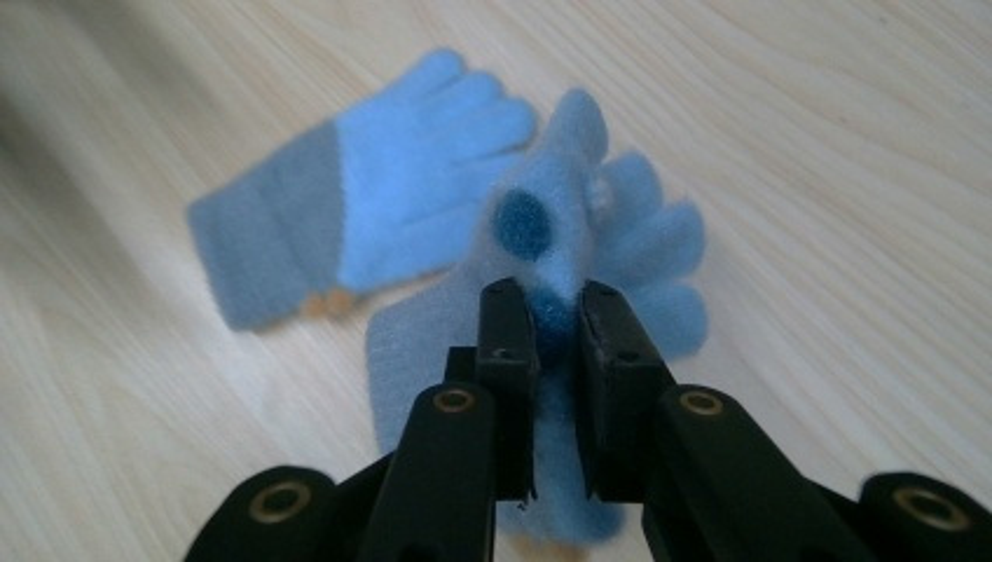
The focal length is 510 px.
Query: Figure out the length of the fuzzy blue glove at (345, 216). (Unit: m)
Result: 0.137m
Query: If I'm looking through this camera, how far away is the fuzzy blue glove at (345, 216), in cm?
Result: 18.9cm
